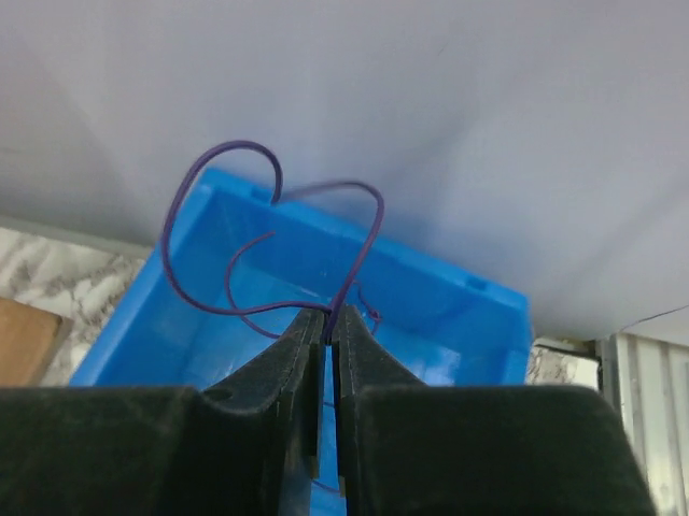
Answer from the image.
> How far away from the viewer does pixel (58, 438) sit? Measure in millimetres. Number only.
32
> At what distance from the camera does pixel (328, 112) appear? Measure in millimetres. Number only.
193
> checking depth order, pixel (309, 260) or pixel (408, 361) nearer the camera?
pixel (408, 361)
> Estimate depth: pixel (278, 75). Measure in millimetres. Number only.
180
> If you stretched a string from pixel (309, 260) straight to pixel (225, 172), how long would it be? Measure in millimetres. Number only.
81
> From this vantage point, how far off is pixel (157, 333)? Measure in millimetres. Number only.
238
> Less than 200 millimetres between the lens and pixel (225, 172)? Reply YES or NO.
NO
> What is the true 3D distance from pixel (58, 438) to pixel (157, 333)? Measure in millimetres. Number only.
226
